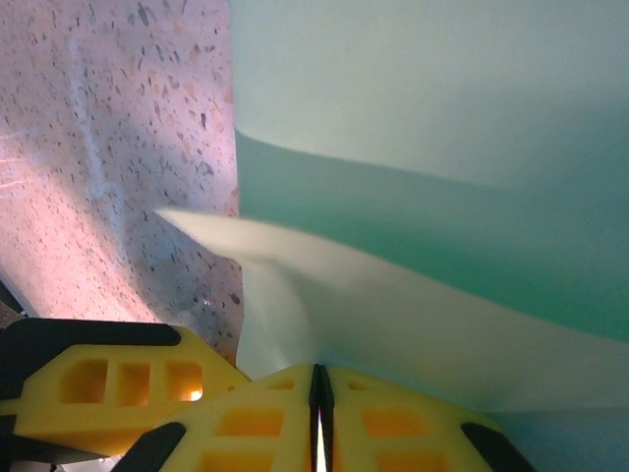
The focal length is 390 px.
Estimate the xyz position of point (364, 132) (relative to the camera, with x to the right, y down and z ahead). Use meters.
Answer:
(0.008, -0.018, 0.063)

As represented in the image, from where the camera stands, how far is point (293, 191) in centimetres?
7.8

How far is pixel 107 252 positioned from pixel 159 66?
10.0cm

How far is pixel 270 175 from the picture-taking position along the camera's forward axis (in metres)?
0.08

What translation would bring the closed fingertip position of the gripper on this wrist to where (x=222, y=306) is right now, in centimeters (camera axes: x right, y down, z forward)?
(-2.9, -1.5, 2.2)

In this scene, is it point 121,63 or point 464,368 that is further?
point 121,63

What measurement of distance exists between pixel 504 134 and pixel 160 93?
0.08 metres

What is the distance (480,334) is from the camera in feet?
0.20

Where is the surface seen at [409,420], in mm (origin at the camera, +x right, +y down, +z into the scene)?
(17, 32, 69)

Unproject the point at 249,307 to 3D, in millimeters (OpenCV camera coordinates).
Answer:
(-18, 18, 104)

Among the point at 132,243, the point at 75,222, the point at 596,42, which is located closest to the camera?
the point at 596,42

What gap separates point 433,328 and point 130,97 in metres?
0.10

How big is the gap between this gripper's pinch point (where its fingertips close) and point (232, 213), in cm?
4.7

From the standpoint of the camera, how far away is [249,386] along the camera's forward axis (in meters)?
0.08

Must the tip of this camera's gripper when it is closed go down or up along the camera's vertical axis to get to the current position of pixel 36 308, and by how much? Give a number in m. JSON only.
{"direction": "down", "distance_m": 0.025}

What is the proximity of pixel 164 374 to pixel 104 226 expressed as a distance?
0.278ft

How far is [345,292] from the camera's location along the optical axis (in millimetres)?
78

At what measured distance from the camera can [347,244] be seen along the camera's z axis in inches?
2.90

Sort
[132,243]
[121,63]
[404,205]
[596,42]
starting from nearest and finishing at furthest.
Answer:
[596,42] → [404,205] → [121,63] → [132,243]

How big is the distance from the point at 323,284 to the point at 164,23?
69mm

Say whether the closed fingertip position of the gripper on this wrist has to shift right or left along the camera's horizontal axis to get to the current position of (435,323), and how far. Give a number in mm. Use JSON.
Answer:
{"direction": "right", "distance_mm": 19}

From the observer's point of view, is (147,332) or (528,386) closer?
(528,386)

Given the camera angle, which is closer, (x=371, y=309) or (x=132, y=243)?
(x=371, y=309)

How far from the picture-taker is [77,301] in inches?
9.04

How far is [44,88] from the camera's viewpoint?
147 mm

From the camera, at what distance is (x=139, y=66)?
0.10 meters

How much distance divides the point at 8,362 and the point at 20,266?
29.0 cm
